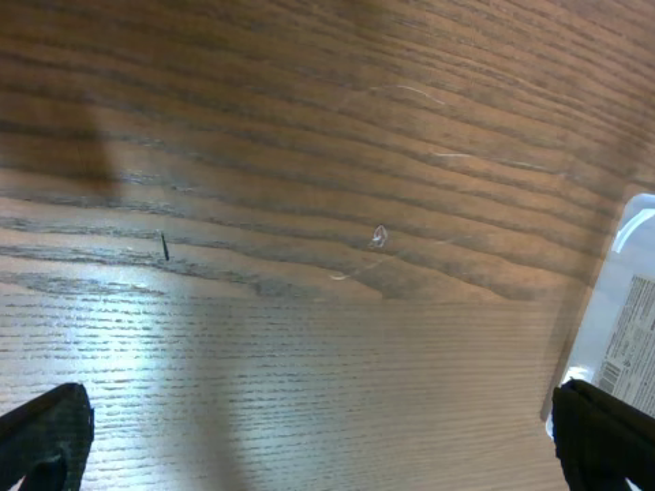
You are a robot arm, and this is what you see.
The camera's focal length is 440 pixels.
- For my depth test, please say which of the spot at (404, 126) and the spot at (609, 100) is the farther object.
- The spot at (609, 100)
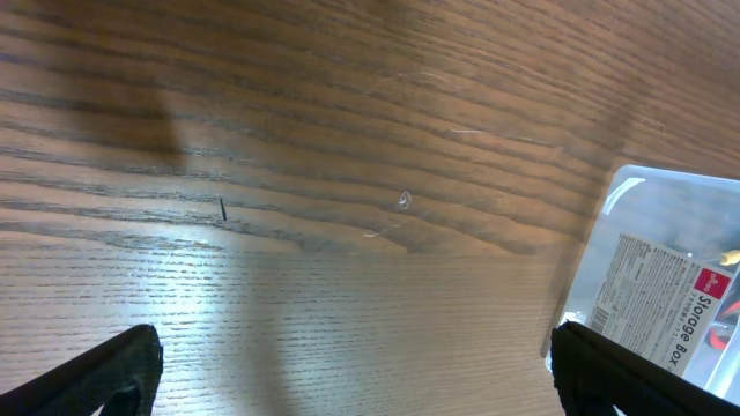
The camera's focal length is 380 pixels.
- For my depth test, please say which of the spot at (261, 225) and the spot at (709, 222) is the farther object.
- The spot at (709, 222)
